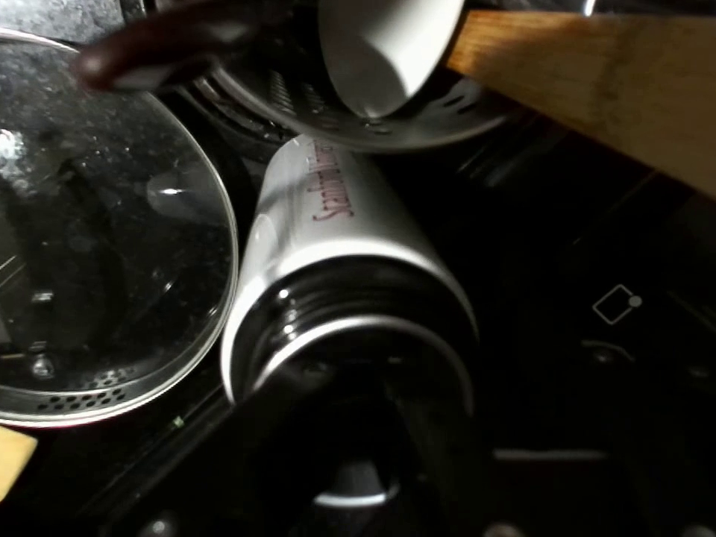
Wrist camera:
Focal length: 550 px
How much farther off is the point at column 138, row 375 than the point at column 612, row 345? [m] Format: JSON
=> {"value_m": 0.209}
How much farther off is the point at column 181, row 262 than the point at column 68, row 118? [m] Format: JSON
=> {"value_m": 0.045}
How much farther off is the point at column 136, row 345 than the point at column 375, row 136? [m] Format: JSON
=> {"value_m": 0.197}
